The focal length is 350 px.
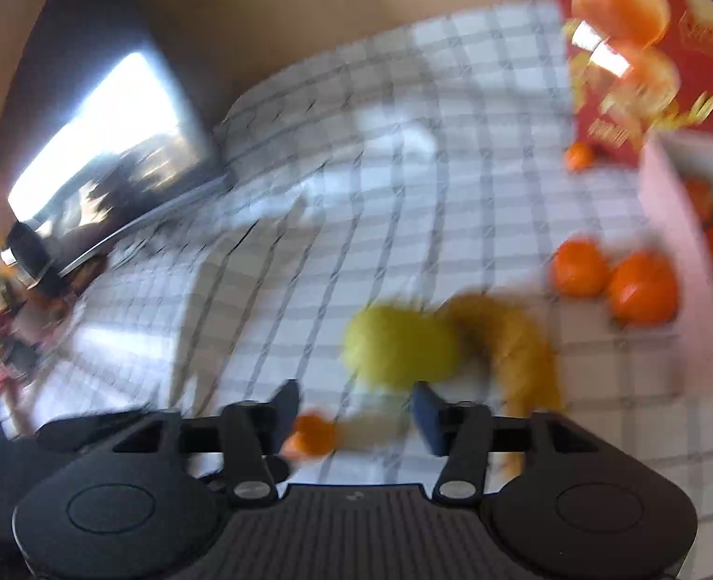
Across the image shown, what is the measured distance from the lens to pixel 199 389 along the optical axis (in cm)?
29.7

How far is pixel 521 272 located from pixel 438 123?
0.583 feet

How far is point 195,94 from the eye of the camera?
407 millimetres

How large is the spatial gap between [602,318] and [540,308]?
0.150 ft

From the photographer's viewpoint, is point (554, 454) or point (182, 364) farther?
point (182, 364)

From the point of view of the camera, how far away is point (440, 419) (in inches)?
3.75

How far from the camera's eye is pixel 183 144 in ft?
1.078

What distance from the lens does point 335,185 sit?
1.224 feet

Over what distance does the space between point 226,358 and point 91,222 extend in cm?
42.7

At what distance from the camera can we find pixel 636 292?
15.5cm

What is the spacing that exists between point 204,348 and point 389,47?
380 mm

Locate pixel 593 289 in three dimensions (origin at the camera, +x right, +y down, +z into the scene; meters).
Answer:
(0.150, -0.002, 0.183)

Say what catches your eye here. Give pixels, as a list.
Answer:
- pink box (668, 215)

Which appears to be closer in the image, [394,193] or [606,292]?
[606,292]

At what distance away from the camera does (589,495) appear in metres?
0.046

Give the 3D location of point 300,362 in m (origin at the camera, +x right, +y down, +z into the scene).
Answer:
(-0.045, 0.059, 0.277)

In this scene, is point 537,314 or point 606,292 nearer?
point 606,292

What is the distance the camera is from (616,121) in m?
0.225
